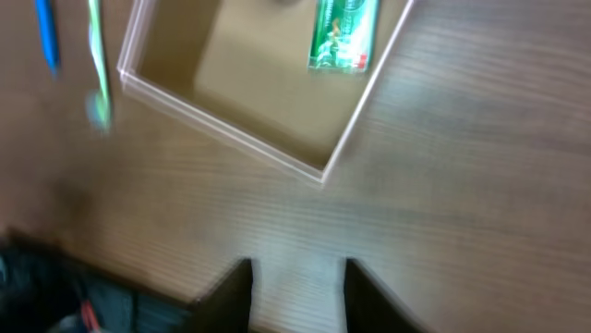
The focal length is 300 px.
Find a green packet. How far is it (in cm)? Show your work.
Location: (345, 17)
Endpoints: (314, 30), (373, 38)
Apparent span = √((373 − 314)² + (38 − 30)²) = 60 px
Actual span ≈ 5.3 cm
Distance = focal length × actual span / apparent span = 300 × 5.3 / 60 = 26.5 cm
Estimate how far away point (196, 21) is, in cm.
32.1
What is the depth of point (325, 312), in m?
0.341
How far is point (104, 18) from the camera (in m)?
0.349
